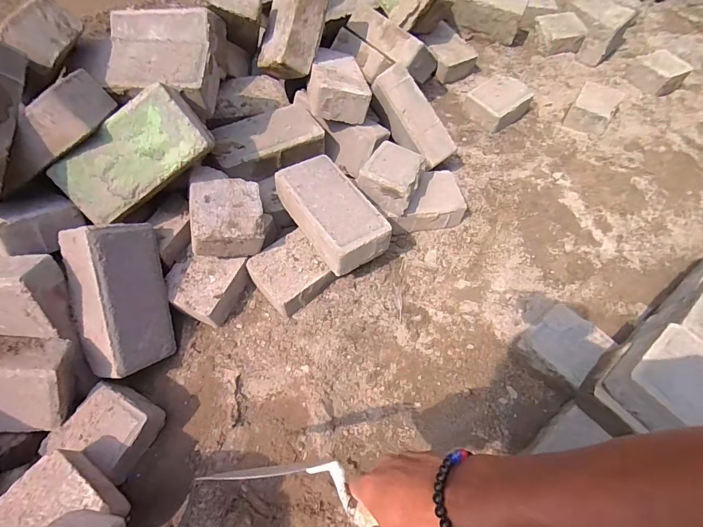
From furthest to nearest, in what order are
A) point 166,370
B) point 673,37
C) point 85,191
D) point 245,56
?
1. point 673,37
2. point 245,56
3. point 166,370
4. point 85,191

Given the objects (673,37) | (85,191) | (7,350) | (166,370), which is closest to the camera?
(7,350)

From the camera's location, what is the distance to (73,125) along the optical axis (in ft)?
1.578

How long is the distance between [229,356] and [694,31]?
1.476 meters

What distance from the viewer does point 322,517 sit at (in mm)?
494

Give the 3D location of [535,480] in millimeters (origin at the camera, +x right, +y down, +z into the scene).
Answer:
(112, 133, 227)

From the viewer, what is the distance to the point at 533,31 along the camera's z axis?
1.012 m

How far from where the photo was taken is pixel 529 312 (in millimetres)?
645

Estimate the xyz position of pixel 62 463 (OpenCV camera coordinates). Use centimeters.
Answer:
(-32.6, 22.6, 42.1)

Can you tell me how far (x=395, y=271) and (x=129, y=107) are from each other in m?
0.475

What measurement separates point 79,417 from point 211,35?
2.077 ft

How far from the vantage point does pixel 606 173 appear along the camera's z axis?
802mm

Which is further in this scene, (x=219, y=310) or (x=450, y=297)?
(x=450, y=297)

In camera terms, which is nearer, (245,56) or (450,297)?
(450,297)

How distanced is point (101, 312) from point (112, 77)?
0.348 meters

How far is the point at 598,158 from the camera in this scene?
823 mm

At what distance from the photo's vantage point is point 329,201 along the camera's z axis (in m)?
0.608

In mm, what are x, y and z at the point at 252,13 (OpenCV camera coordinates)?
(-175, -442, 657)

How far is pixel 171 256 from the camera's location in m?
0.607

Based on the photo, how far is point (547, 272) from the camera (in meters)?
0.694

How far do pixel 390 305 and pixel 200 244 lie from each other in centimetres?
32.3

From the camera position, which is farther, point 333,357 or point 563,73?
point 563,73

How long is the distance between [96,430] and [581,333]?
689 mm
